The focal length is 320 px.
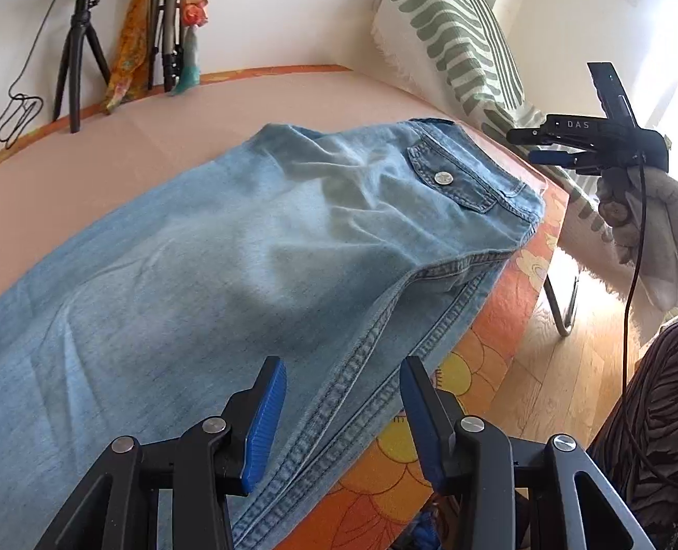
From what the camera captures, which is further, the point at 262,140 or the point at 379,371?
the point at 262,140

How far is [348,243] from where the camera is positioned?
9.36 inches

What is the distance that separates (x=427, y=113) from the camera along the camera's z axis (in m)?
0.585

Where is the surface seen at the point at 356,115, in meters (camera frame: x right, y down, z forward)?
(0.027, -0.257, 0.472)

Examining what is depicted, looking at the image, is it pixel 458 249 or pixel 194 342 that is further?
pixel 458 249

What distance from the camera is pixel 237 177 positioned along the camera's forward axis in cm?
27.0

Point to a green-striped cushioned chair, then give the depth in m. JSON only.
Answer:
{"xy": [458, 37], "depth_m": 0.572}

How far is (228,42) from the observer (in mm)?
490

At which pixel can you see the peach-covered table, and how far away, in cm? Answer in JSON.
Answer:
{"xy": [256, 99], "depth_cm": 44.2}

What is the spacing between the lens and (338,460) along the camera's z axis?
14.5 cm

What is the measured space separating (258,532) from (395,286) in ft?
0.540

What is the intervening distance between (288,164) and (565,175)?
0.603 m

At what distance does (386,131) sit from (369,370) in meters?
0.290

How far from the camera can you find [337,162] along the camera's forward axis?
30.4cm

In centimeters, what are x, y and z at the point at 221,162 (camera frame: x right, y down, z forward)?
(-11.2, -10.7, 27.9)

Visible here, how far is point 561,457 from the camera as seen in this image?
58 millimetres

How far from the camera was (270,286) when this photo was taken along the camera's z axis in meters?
0.194

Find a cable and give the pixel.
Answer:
(629,305)

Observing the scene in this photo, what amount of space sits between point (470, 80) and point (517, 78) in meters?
0.504

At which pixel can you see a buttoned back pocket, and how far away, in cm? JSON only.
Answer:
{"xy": [446, 179], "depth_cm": 33.4}

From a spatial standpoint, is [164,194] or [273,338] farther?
[164,194]
